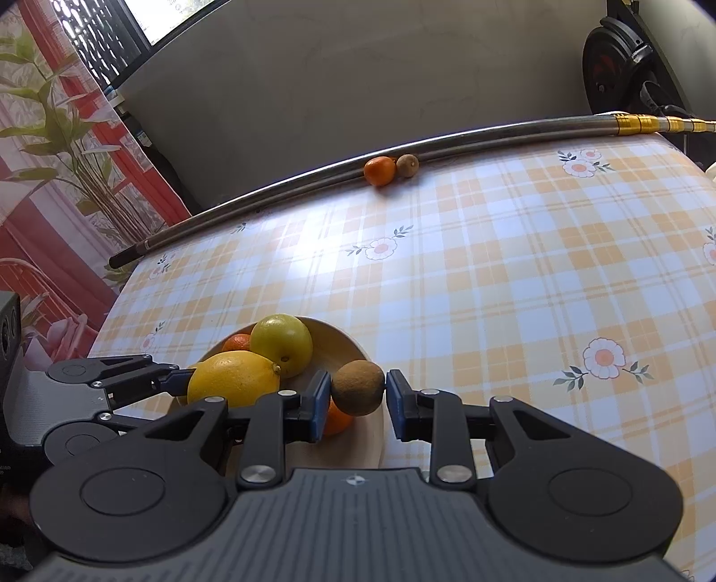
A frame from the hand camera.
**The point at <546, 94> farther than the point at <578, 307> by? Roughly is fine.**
0.84 meters

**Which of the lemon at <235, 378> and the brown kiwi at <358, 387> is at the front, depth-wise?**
the brown kiwi

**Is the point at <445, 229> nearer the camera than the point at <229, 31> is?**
yes

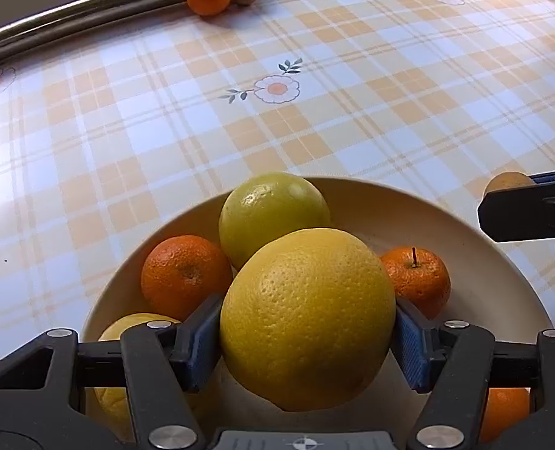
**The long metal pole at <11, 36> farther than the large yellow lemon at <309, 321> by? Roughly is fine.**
0.20 meters

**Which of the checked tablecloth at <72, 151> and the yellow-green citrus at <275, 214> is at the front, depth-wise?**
the yellow-green citrus

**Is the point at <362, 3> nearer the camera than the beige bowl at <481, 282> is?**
no

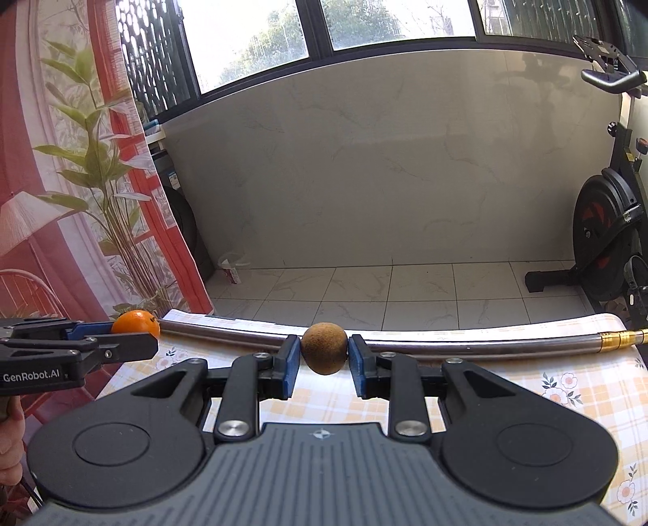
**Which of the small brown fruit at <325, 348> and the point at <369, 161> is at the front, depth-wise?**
the small brown fruit at <325, 348>

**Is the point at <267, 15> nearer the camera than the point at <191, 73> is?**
yes

